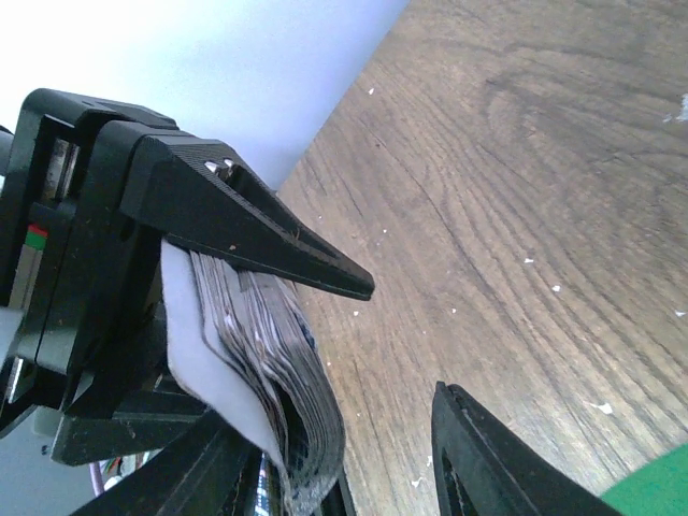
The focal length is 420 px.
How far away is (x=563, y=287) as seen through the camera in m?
0.24

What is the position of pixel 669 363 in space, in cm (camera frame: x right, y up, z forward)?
(15.2, -4.9, 19.3)

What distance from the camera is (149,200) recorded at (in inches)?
3.97

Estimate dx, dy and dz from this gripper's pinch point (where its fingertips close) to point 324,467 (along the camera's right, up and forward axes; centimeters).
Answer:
(-0.6, -1.4, 0.2)

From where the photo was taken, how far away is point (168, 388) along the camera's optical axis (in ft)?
0.46

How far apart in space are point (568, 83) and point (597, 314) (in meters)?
0.16

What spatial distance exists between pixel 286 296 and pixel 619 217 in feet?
0.68

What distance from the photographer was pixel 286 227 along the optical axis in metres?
0.15

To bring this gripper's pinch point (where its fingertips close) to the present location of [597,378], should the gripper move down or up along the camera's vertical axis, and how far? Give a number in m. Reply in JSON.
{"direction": "down", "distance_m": 0.028}

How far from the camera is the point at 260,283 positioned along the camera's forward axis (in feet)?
0.37

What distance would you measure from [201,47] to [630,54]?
462mm

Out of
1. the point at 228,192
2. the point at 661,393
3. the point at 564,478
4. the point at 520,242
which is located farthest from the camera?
the point at 520,242

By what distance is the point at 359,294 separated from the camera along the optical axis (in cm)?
13.4

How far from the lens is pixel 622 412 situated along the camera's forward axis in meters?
0.20

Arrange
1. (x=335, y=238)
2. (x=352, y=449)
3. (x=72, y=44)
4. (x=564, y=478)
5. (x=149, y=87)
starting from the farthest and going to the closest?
(x=149, y=87)
(x=72, y=44)
(x=335, y=238)
(x=352, y=449)
(x=564, y=478)

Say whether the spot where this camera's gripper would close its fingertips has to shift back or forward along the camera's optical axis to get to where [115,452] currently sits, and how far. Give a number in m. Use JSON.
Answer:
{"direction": "forward", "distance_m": 0.030}

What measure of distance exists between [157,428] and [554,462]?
0.654 feet

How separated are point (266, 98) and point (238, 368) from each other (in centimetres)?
55.8

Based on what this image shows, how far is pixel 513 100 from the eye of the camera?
313 millimetres

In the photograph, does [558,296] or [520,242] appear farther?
[520,242]

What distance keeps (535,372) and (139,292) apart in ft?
0.70

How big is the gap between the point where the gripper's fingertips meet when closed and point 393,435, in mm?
235

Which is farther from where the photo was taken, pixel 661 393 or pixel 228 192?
pixel 661 393

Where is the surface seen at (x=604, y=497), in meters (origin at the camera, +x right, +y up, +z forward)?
(0.124, -0.113, 0.196)

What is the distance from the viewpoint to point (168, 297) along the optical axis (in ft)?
0.31

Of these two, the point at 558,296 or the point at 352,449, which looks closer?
the point at 558,296

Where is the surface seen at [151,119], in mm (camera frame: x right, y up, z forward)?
(-60, 43, 130)
